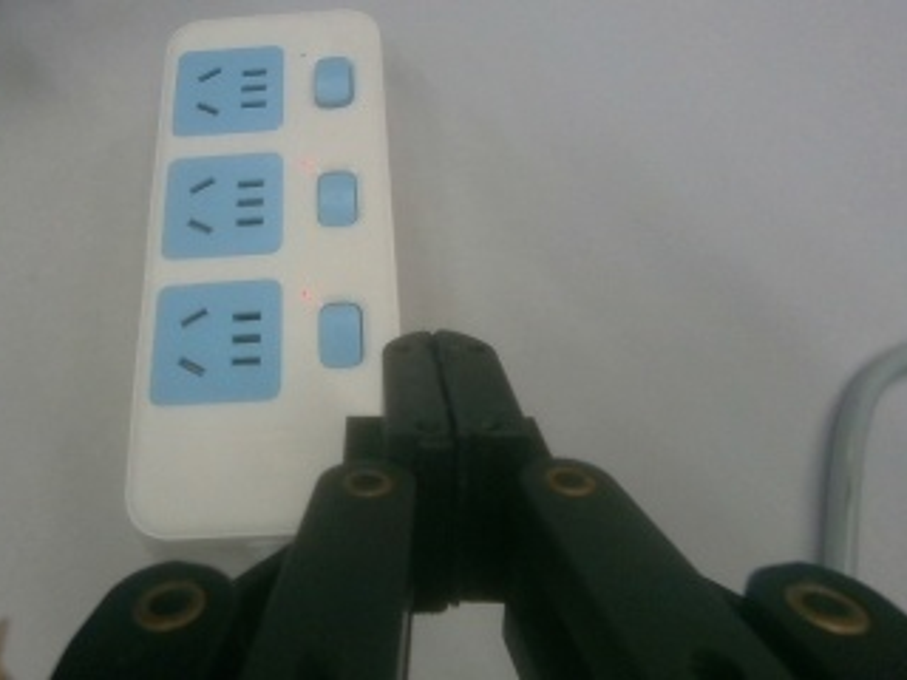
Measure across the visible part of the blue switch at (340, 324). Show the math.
Real size ≈ 1.8 cm
Edge pixels: (340, 301), (340, 366)
Apparent size = 366 − 301 = 65 px
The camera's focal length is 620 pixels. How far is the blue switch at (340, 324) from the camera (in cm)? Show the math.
Distance from the camera = focal length × real size ÷ apparent size = 620 × 1.8 ÷ 65 = 17.2 cm
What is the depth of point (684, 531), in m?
0.172
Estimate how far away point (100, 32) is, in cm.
24.1
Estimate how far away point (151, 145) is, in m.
0.222
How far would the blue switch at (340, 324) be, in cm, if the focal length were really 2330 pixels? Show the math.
Distance from the camera = focal length × real size ÷ apparent size = 2330 × 1.8 ÷ 65 = 64.5 cm
